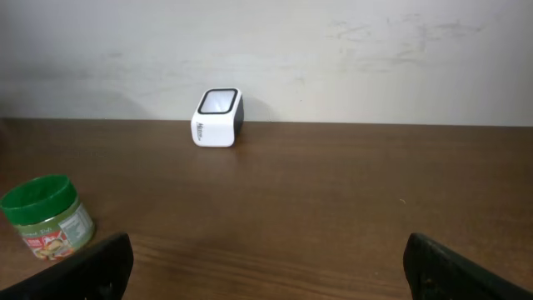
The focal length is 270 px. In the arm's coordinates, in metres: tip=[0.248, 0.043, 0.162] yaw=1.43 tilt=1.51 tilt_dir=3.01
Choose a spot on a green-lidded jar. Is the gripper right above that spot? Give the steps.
Green-lidded jar: at (42, 207)
Where the gripper would land: below the picture
Error right in the picture: about -0.251 m
Error up in the picture: about 0.157 m
Picture right, in the arm's axes = (cos(yaw), sin(yaw)) = (cos(1.43), sin(1.43)) = (0.140, 0.990)
Picture up, in the arm's axes = (-sin(yaw), cos(yaw)) = (-0.990, 0.140)
Move = error right * picture right + error up * picture up = -0.251 * (0.140, 0.990) + 0.157 * (-0.990, 0.140) = (-0.191, -0.227) m
Target = tip + move = (0.248, 0.043) + (-0.191, -0.227) = (0.057, -0.184) m
Distance to move = sqrt((-0.191)^2 + (-0.227)^2) = 0.297 m
Lined up (within 0.02 m)? 0.297 >= 0.02, so no
